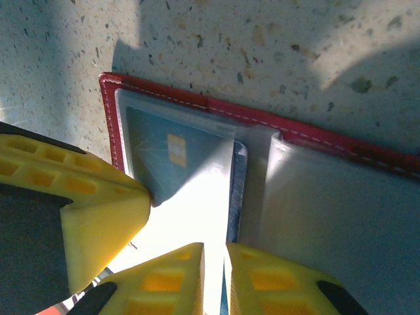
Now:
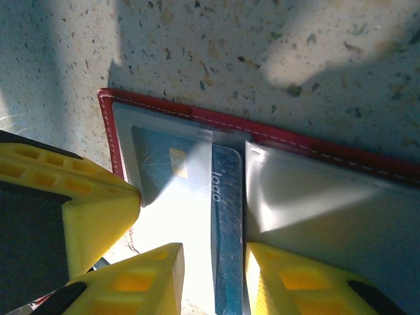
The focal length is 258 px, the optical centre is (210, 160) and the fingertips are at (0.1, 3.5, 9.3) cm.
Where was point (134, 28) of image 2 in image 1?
[160, 11]
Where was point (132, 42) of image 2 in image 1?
[156, 27]
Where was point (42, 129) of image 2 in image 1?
[40, 123]
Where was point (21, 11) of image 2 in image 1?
out of view
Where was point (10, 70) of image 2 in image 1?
[5, 58]
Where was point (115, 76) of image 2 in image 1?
[130, 66]
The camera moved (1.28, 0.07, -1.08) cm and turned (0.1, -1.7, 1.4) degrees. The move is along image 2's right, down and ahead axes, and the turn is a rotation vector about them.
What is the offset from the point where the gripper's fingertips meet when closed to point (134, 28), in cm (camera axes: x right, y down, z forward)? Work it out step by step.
In image 1: (160, 11)
Lens distortion: small
Corrected for the turn = (160, 11) rotated by (-0.1, 1.7, -1.4) degrees = (164, 14)
Disparity in x = 164 - 134 = 30 px
Pixels from centre = 164 - 210 = -46 px
Depth = (focal length * move right - pixels from centre * move ahead) / disparity = (258 * 1.28 - (-46) * (-1.08)) / 30 = (330.24 - 49.68) / 30 = 280.56 / 30 = 9.4 cm
Right of the camera = (x - centre x) * depth / focal length = (134 - 210) * 9.4 / 258 = -2.8 cm
Down from the camera = (y - centre y) * depth / focal length = (28 - 160) * 9.4 / 258 = -4.8 cm
From the fingertips = (right, down, depth) - fingertips = (-2.8, -4.8, 9.4) - (0.1, 3.5, 9.3) = (-2.9, -8.3, 0.1) cm
Would the fingertips close on that exact spot? no
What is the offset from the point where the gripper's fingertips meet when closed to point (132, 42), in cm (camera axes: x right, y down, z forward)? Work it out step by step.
In image 1: (156, 27)
Lens distortion: small
Corrected for the turn = (156, 27) rotated by (-0.1, 1.7, -1.4) degrees = (161, 30)
Disparity in x = 161 - 132 = 29 px
Pixels from centre = 161 - 210 = -49 px
Depth = (focal length * move right - pixels from centre * move ahead) / disparity = (258 * 1.28 - (-49) * (-1.08)) / 29 = (330.24 - 52.92) / 29 = 277.32 / 29 = 9.6 cm
Right of the camera = (x - centre x) * depth / focal length = (132 - 210) * 9.6 / 258 = -2.9 cm
Down from the camera = (y - centre y) * depth / focal length = (42 - 160) * 9.6 / 258 = -4.4 cm
From the fingertips = (right, down, depth) - fingertips = (-2.9, -4.4, 9.6) - (0.1, 3.5, 9.3) = (-3.0, -7.9, 0.3) cm
Would the fingertips close on that exact spot? no
